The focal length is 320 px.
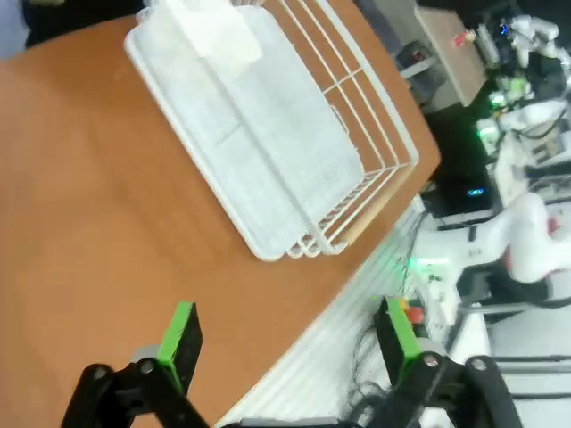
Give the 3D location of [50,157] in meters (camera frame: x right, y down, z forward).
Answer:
(-0.285, -0.075, 0.315)

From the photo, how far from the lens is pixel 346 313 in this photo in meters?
0.680

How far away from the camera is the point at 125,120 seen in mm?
383

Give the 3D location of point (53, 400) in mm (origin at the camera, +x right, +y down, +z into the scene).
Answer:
(-270, 212, 263)

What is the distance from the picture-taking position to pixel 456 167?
6.050 feet

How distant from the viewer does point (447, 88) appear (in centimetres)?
186.8

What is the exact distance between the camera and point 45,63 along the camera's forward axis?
1.035 ft

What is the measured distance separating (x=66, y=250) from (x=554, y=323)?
9.811ft

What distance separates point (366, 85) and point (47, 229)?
0.735 meters

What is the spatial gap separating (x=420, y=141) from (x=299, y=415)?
2.570 feet

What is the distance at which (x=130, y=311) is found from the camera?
350mm

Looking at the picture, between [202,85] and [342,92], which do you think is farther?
[342,92]

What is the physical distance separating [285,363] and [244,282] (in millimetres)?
220

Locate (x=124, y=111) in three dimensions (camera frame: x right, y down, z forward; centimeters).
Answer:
(-21.7, -14.4, 38.4)

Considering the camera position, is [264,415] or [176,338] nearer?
[176,338]

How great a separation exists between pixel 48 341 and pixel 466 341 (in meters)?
1.157

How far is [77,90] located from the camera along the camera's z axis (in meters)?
0.343

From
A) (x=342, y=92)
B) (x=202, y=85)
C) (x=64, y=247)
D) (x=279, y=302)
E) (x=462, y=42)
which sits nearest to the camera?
(x=64, y=247)

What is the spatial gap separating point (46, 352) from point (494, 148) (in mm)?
2069

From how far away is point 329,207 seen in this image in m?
0.584

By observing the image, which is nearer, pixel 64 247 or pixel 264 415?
pixel 64 247

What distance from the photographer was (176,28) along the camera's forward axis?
1.073 ft

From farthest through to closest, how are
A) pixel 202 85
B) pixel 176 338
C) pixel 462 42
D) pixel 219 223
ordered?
pixel 462 42 → pixel 219 223 → pixel 202 85 → pixel 176 338
